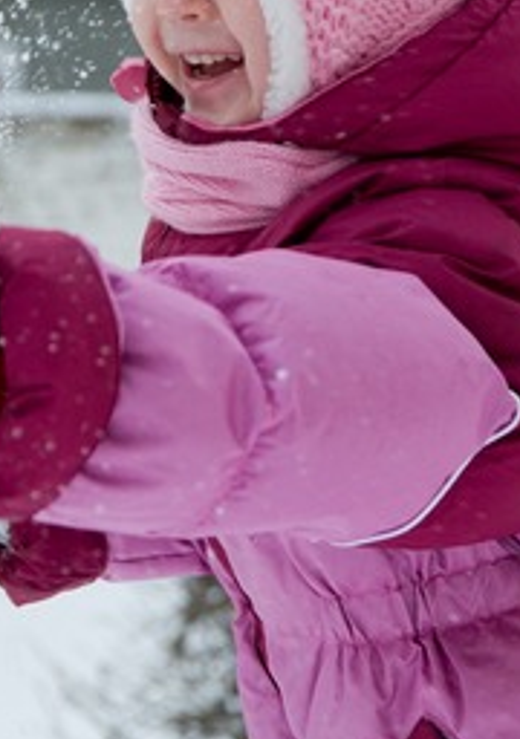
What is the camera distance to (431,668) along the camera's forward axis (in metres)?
1.70

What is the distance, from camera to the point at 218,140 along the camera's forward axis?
1691 mm

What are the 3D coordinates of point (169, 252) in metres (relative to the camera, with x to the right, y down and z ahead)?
(-0.08, -0.10, 1.82)

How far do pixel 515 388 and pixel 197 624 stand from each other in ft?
11.1

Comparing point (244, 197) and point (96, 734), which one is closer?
point (244, 197)

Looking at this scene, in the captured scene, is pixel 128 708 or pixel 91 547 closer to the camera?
pixel 91 547

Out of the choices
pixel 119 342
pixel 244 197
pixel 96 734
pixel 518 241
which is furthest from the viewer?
pixel 96 734

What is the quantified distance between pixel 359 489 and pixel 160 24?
628 millimetres

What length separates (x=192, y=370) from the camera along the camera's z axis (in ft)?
3.95

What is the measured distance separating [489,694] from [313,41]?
1.78 ft

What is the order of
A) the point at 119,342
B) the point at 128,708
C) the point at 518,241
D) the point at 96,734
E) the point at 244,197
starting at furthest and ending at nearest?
the point at 96,734 → the point at 128,708 → the point at 244,197 → the point at 518,241 → the point at 119,342

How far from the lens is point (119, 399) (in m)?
1.18

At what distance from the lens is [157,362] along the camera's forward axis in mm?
1198

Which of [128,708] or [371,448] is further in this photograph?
[128,708]

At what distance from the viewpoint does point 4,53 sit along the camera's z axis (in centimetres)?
281

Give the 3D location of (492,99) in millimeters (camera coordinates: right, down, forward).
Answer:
(170, -197, 1530)

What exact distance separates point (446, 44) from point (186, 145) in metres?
0.25

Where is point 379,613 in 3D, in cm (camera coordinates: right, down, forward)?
(10, 20, 172)

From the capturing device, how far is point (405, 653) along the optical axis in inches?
67.5

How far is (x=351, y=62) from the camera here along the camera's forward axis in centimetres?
168

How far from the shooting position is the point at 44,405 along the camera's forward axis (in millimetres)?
1157

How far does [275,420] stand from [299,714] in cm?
63

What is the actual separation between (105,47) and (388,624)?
5.55 feet
